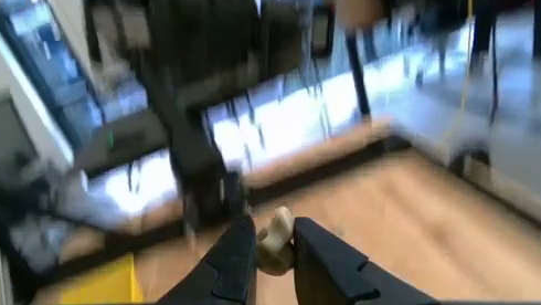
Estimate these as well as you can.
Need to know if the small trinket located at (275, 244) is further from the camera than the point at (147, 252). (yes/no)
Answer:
No
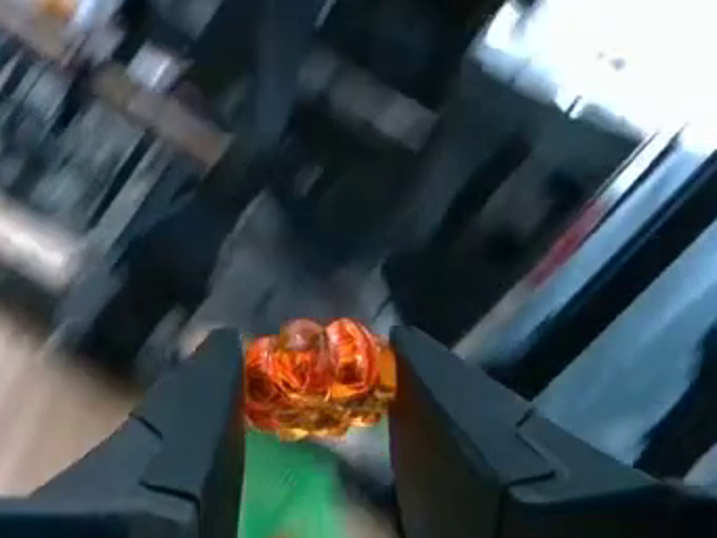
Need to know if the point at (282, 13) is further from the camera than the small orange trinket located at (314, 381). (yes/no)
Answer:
Yes
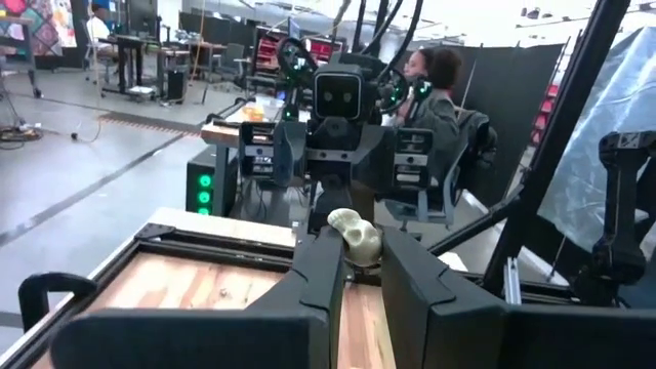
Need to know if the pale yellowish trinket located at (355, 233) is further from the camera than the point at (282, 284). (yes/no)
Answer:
Yes
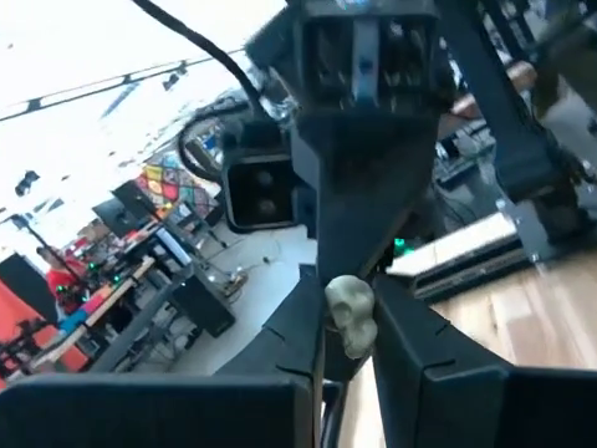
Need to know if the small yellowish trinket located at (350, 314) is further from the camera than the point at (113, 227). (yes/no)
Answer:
No
